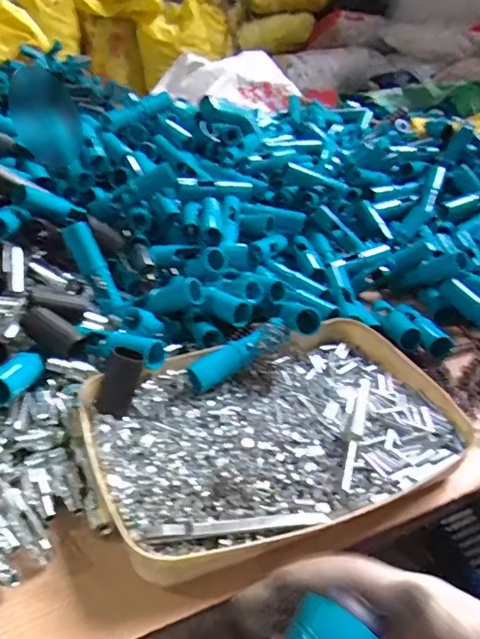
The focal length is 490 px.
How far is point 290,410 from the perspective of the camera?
1.554 ft

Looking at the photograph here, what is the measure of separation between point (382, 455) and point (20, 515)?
31.0cm

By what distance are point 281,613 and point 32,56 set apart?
8.436 feet

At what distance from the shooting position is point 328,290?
2.091ft

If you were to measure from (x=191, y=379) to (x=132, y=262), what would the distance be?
0.233 meters

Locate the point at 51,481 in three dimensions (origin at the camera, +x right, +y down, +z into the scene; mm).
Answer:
(-163, 141, 410)

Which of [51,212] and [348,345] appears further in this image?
[51,212]

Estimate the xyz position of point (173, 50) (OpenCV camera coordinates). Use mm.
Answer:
(-340, -1361, 2565)

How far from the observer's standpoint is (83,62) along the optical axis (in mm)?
2352

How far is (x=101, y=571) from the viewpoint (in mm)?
355

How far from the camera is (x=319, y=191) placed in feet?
2.677

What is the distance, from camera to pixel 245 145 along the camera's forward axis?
836 mm

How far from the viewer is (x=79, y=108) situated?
206.6 cm

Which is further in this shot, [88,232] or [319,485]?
[88,232]

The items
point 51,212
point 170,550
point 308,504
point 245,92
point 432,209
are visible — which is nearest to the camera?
point 170,550

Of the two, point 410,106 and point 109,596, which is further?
point 410,106

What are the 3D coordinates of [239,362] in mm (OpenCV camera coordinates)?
(-1, 44, 494)

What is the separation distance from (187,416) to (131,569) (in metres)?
0.143

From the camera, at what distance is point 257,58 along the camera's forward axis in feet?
4.792

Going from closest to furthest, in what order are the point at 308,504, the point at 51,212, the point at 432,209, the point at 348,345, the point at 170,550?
the point at 170,550
the point at 308,504
the point at 348,345
the point at 51,212
the point at 432,209

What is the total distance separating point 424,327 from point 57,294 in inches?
17.25

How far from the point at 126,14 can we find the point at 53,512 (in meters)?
2.690

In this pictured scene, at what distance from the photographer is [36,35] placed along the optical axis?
2.215 m
